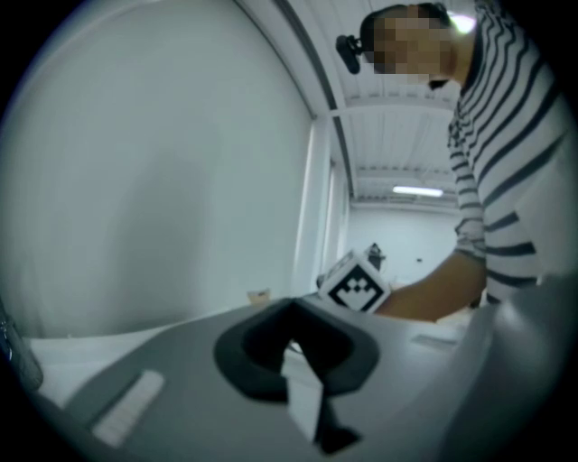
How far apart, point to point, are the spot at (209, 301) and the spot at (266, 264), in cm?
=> 38.8 cm.
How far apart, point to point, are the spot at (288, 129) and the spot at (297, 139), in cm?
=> 16.2 cm.
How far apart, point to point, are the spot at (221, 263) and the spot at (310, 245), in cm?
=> 73.9 cm.
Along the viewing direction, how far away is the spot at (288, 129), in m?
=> 0.883 m.
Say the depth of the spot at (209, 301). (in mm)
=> 450 mm.
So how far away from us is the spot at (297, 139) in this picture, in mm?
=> 1025 mm.
